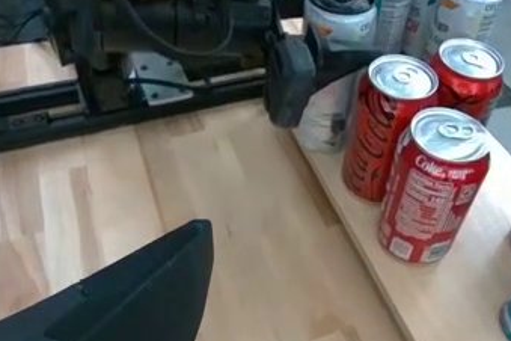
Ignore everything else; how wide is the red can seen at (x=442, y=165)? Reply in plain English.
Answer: About 6.1 centimeters, judging by the image.
